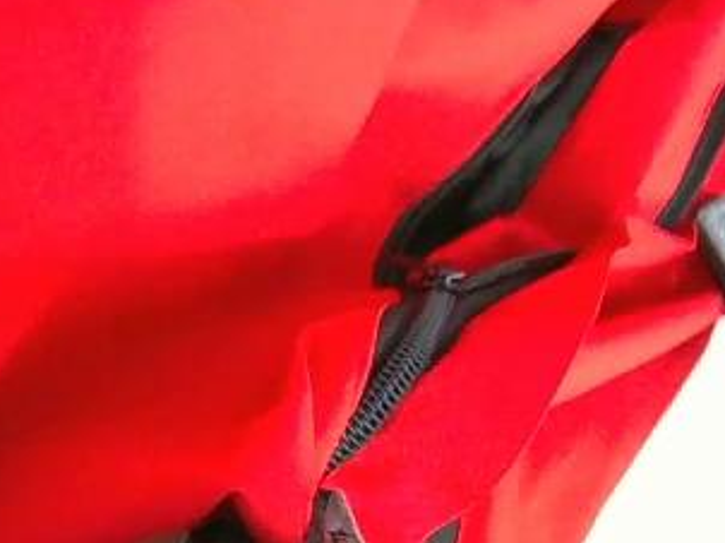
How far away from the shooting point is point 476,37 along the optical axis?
0.726 feet

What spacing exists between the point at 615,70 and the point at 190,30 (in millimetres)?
159

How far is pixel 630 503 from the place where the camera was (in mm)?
445

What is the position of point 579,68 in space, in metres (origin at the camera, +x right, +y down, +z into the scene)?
(0.059, -0.055, 0.274)

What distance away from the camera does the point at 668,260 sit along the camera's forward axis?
30.6 centimetres

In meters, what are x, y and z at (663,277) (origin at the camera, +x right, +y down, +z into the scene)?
(0.095, 0.003, 0.307)

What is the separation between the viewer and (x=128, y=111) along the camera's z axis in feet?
0.492

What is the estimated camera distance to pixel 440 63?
0.214m

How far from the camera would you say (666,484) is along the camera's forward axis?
48.2 centimetres

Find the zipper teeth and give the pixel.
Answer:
(378, 388)

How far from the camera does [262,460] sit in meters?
0.125

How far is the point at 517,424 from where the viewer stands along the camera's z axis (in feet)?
0.704
